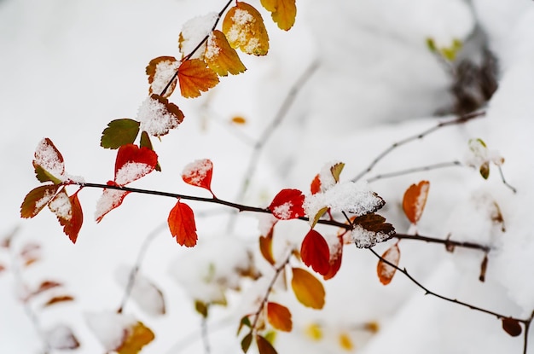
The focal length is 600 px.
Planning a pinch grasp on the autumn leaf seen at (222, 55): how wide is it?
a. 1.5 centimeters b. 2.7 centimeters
a
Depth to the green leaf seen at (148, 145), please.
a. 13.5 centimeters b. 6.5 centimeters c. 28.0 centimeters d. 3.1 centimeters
c
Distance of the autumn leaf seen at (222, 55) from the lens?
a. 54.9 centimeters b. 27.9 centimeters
b
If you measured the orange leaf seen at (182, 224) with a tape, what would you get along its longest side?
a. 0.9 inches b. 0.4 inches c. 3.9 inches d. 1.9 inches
a
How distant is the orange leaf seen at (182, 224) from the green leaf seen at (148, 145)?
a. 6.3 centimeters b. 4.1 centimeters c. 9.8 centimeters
b
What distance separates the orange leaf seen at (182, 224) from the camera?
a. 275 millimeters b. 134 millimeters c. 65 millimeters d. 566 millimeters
a
